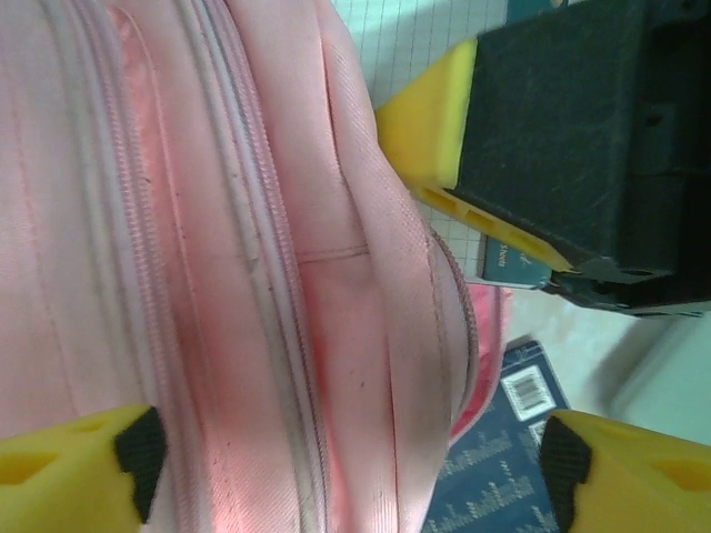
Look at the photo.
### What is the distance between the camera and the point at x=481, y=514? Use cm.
30.8 centimeters

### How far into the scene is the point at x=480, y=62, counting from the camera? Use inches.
3.7 inches

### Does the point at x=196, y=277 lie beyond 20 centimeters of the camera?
no

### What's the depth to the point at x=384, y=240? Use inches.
3.9 inches

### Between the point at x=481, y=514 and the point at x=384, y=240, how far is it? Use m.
0.290 meters

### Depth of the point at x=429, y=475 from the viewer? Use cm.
11.1 centimeters

